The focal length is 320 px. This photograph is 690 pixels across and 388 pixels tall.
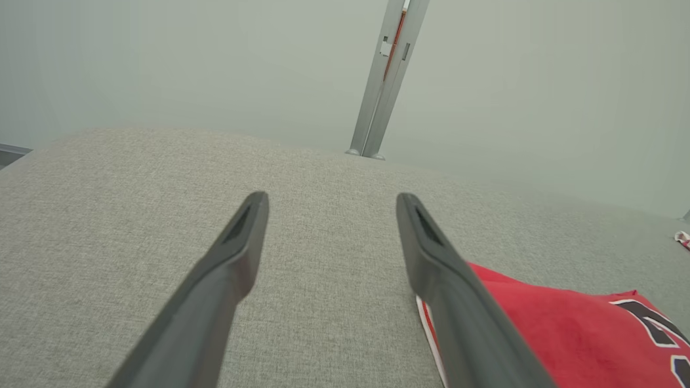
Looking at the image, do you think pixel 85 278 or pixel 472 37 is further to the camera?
pixel 472 37

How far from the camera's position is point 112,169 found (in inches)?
12.23

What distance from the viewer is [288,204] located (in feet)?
1.045

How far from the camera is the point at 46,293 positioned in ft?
0.624

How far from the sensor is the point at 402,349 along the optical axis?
222mm

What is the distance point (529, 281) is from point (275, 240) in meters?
0.239

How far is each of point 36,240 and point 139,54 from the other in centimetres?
57.7

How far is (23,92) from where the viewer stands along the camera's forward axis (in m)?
0.663

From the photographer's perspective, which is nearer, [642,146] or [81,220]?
[81,220]

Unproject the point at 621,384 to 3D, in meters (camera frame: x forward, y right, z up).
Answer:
(0.198, 0.169, -0.117)

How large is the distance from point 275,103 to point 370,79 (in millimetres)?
222

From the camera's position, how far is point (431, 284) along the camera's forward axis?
0.082m

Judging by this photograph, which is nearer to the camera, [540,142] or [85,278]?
[85,278]

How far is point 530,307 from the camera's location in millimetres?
207

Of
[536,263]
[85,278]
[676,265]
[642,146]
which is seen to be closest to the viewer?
[85,278]

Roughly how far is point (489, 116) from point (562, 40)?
201 mm

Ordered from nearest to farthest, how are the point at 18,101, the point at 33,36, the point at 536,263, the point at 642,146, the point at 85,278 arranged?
the point at 85,278 < the point at 536,263 < the point at 33,36 < the point at 18,101 < the point at 642,146

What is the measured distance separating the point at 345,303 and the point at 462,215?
202 millimetres

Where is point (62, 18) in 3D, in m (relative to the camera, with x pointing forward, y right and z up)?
(0.588, -0.585, 0.365)

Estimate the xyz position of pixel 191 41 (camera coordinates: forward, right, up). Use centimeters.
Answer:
(63.3, -32.2, 32.1)

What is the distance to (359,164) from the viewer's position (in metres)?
0.433

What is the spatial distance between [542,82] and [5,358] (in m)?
0.905

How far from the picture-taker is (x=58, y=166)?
0.988 feet
